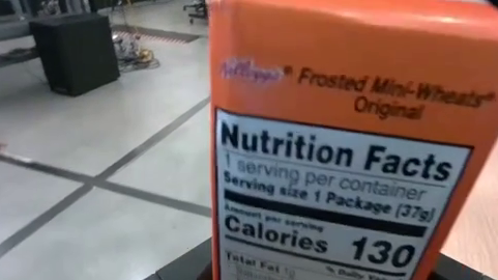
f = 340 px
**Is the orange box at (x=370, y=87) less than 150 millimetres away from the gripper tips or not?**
yes

